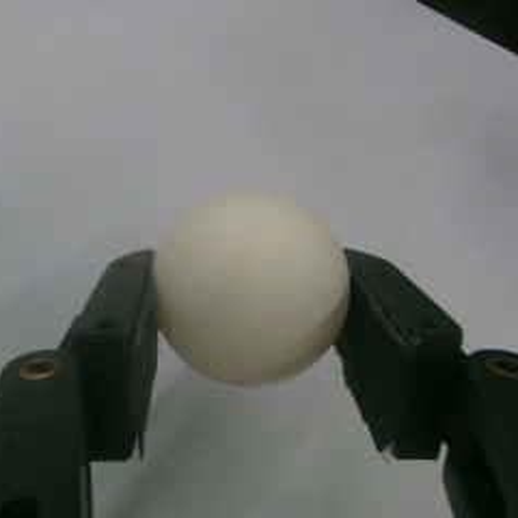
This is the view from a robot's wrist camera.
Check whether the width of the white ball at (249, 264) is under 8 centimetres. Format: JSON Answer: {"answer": true}
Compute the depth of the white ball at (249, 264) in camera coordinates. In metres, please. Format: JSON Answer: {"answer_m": 0.069}
